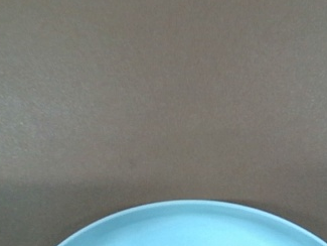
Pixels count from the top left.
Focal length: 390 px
1. Distance of the spot at (150, 97) from the lens?
18cm.
2. Distance of the light blue plate at (205, 237) from the lens?
17cm.
3. Find the depth of the spot at (300, 178).
17cm.
4. Find the distance between the spot at (300, 178) and the light blue plate at (205, 237).
5cm.
